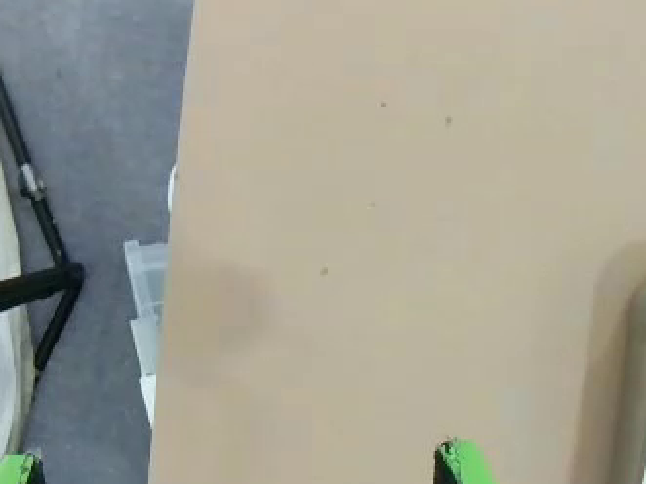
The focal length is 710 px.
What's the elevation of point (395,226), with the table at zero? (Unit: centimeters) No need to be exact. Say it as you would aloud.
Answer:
zero centimetres
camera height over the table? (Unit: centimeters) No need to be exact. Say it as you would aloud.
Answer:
thirty-three centimetres
